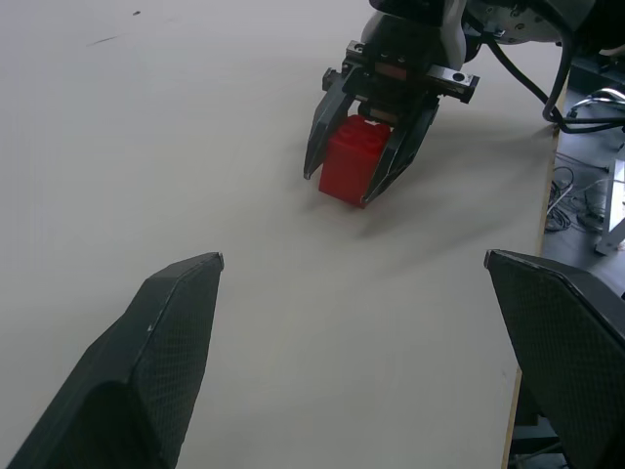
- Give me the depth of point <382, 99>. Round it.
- approximately 0.22 m
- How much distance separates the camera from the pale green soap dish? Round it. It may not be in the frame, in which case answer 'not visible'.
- not visible
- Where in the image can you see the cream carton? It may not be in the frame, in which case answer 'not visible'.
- not visible
